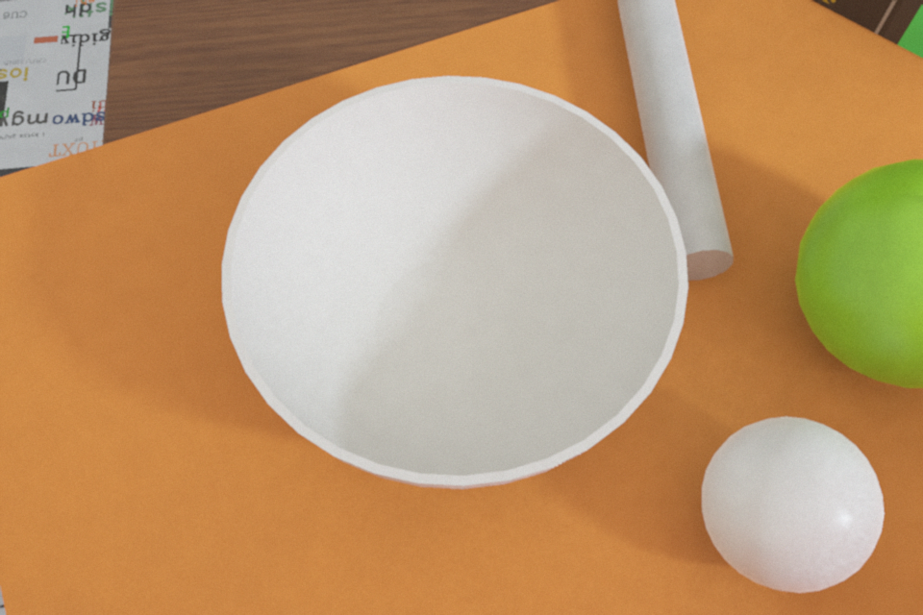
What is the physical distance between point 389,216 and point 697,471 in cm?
15.4

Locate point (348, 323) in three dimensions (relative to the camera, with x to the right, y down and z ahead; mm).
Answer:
(-44, 6, 363)

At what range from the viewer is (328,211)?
0.361 m

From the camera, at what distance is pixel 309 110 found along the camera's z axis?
0.416 meters

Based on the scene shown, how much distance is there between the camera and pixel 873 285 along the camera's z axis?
0.309 metres

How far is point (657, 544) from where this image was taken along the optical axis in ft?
1.089

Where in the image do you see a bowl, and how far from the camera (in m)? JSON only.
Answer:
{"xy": [454, 282], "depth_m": 0.374}

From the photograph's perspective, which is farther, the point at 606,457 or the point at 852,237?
the point at 606,457

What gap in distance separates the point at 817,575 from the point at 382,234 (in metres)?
0.200

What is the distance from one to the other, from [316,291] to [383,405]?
0.051 metres

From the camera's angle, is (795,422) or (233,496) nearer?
(795,422)

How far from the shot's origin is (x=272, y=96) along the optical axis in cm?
41.9

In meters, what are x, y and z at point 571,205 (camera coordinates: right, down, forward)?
(0.043, -0.040, 0.364)

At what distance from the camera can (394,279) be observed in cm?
37.4

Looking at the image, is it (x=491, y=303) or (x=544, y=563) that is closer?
(x=544, y=563)

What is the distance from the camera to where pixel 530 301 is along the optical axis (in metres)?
0.370

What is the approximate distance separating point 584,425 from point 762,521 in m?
0.065

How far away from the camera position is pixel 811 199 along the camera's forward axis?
0.397m
